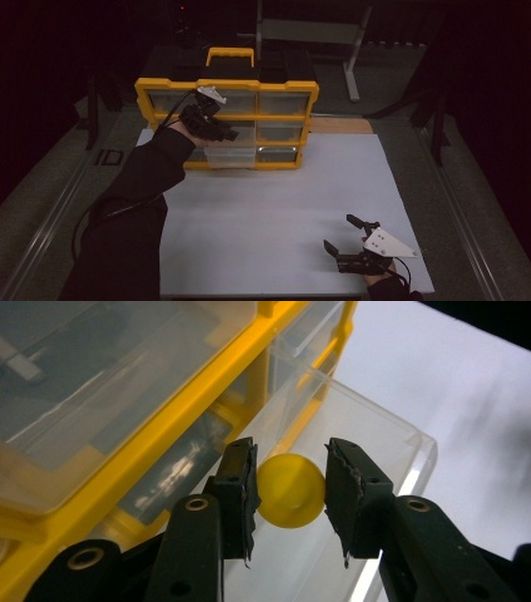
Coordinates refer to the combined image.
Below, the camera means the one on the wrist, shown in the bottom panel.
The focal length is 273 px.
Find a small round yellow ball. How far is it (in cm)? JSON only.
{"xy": [291, 491], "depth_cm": 8.6}
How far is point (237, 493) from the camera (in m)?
0.073
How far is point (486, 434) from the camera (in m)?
0.359
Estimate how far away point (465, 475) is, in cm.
33.3
